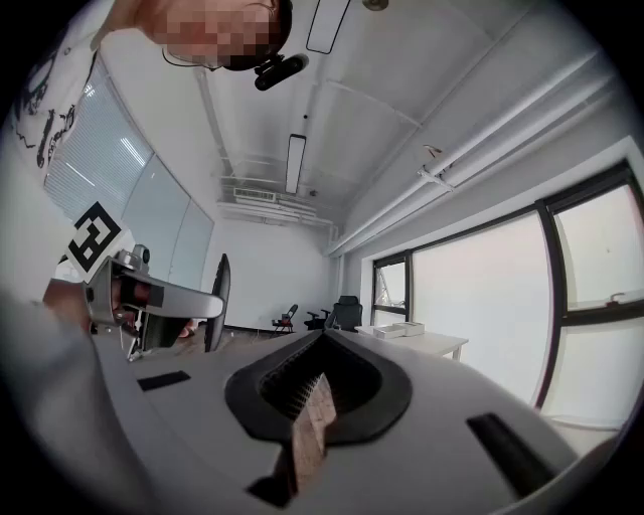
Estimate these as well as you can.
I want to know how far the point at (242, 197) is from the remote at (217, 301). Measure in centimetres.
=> 346.8 centimetres
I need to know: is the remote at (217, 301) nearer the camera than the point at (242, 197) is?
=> yes
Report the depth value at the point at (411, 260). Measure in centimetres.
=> 200.1 centimetres
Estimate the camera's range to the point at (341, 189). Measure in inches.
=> 122.8 inches
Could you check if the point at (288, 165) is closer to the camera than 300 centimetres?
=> yes
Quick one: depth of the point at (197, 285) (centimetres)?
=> 262.0 centimetres
